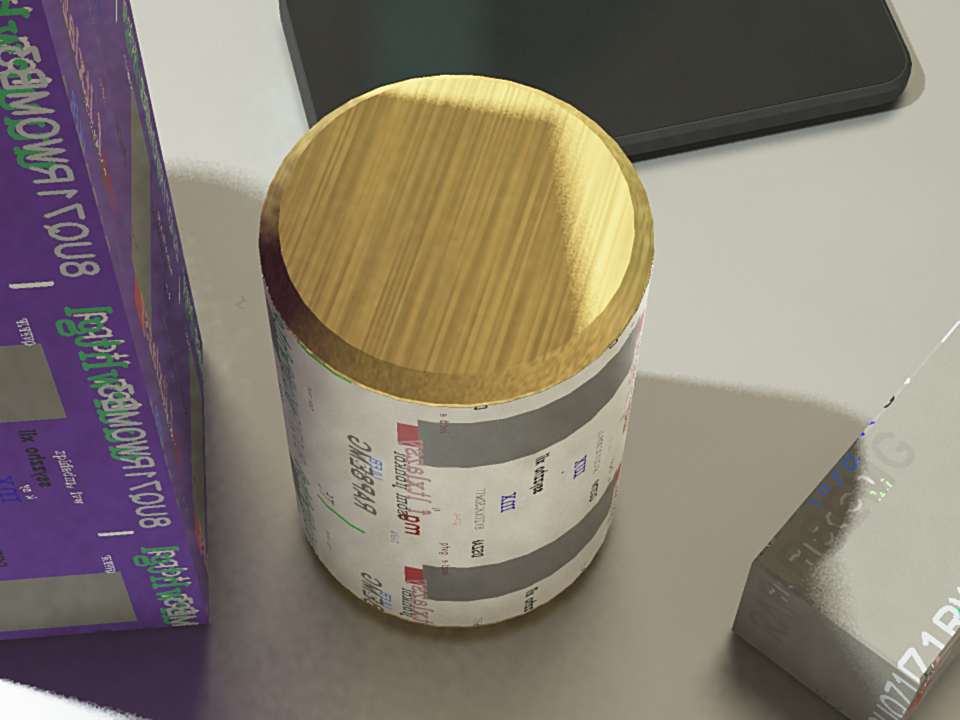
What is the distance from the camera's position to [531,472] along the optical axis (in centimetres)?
38.7

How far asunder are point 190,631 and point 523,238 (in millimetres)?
135

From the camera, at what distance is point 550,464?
1.275ft

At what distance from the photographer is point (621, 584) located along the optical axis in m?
0.456

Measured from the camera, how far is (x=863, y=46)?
1.721 feet

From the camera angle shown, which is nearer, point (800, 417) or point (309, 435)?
point (309, 435)

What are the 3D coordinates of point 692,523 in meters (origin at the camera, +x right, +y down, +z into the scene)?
(0.049, 0.038, 0.464)

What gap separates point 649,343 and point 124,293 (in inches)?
7.20

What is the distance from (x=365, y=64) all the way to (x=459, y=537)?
162 millimetres

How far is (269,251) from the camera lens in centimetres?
37.2

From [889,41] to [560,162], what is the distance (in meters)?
0.178

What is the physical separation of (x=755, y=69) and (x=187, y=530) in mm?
202

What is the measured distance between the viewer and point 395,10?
0.529m

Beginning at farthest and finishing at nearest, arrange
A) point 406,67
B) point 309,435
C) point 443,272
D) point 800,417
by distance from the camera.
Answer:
point 406,67
point 800,417
point 309,435
point 443,272

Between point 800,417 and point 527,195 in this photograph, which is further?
point 800,417

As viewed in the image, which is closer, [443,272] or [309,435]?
[443,272]

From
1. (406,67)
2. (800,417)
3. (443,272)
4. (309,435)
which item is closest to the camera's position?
(443,272)

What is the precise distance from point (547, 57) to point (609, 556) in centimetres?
13.9

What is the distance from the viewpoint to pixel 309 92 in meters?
0.515

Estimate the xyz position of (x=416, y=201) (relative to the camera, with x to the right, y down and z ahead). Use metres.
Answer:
(-0.012, -0.030, 0.375)

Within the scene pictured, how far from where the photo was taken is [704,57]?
52.2cm

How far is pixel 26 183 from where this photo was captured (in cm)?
30.2

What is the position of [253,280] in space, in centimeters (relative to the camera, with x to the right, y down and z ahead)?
(-5.6, -2.0, 49.6)
